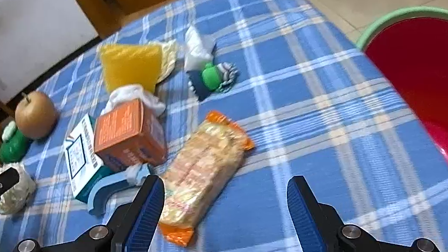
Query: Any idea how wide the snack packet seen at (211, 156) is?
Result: About 1.6 inches across.
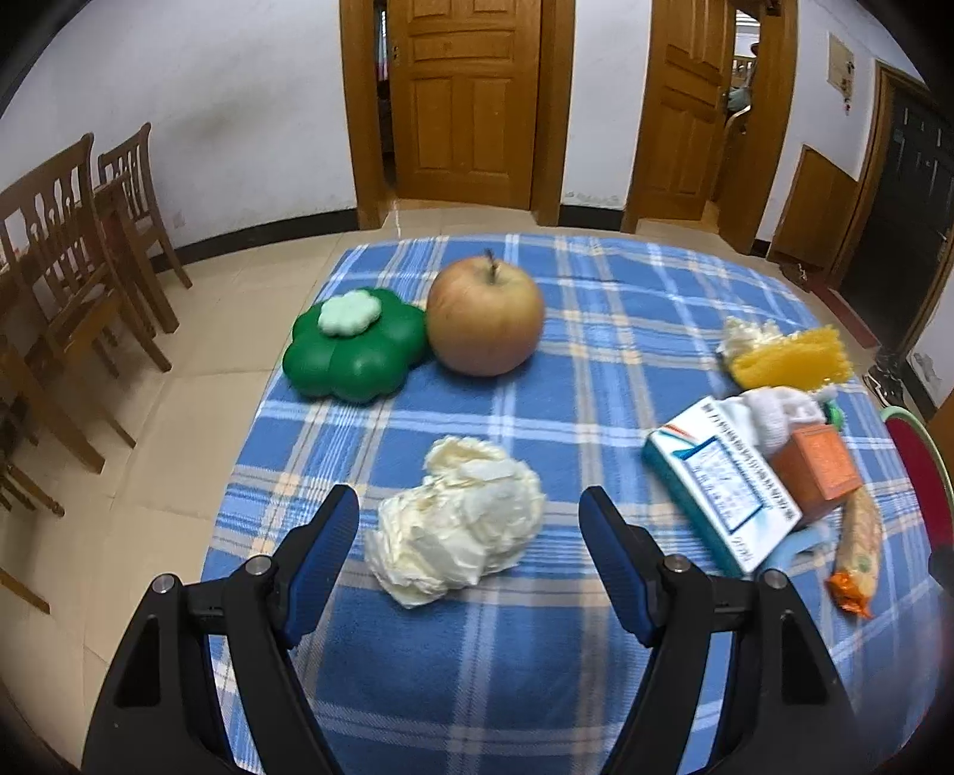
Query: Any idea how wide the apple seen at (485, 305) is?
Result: About 2.6 inches across.
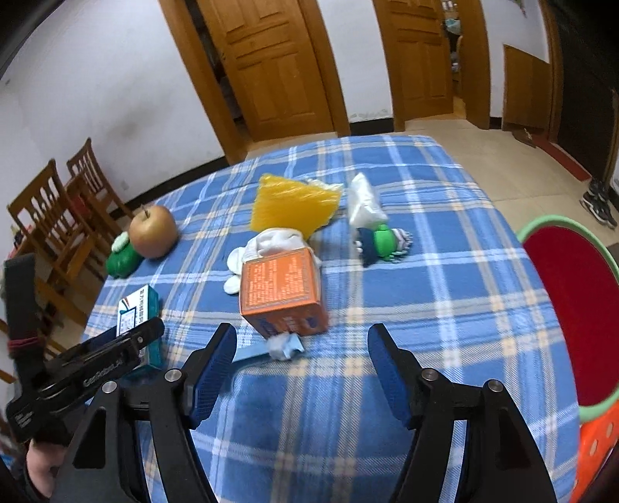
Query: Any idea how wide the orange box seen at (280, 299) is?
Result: About 2.0 inches across.
